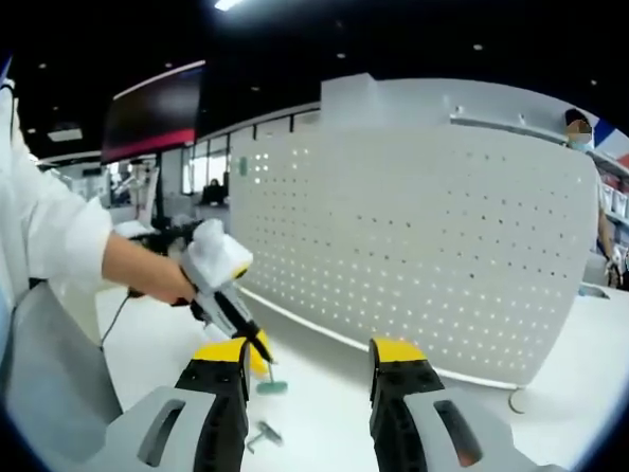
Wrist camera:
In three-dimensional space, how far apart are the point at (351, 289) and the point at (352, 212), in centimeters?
Estimated: 12.6 centimeters.
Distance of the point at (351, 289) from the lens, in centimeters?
35.9 centimeters from the camera.
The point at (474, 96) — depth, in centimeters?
Estimated at 175.5 centimeters.
